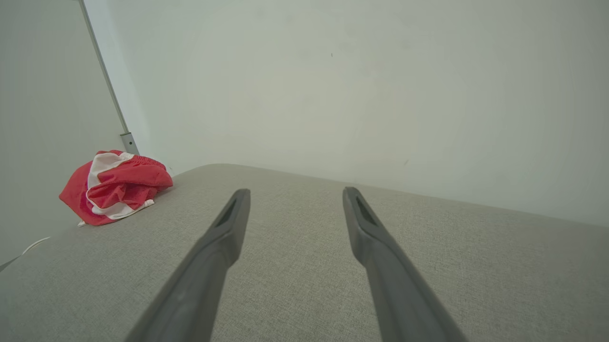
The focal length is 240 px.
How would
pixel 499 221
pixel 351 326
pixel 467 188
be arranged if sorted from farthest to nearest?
pixel 467 188 > pixel 499 221 > pixel 351 326

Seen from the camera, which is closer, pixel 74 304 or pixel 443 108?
pixel 74 304

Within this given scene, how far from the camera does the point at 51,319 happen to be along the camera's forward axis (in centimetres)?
21.5

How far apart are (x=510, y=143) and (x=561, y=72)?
0.125m

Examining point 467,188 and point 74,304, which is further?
point 467,188

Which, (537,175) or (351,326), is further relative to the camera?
(537,175)

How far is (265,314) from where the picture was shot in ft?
0.699

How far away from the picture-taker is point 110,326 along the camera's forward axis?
8.29 inches

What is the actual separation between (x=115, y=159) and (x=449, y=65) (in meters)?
0.625

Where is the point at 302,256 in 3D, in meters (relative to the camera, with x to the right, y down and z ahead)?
(-0.001, 0.103, 0.275)

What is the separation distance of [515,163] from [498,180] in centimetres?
4.2

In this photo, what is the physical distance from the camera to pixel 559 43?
0.319m

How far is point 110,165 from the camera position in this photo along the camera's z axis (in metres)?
0.411

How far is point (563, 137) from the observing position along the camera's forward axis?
0.353 m

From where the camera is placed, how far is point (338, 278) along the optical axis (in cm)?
24.4

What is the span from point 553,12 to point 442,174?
0.301 meters

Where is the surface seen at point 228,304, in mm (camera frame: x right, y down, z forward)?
(-72, 131, 223)

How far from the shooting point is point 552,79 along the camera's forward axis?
33.9cm

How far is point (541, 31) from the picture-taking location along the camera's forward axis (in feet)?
1.070

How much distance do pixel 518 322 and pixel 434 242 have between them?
10.7 centimetres

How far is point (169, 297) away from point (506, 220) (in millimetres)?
448

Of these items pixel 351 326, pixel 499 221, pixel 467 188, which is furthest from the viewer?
pixel 467 188

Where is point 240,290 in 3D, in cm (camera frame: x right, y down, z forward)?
(-6.3, 12.3, 23.5)
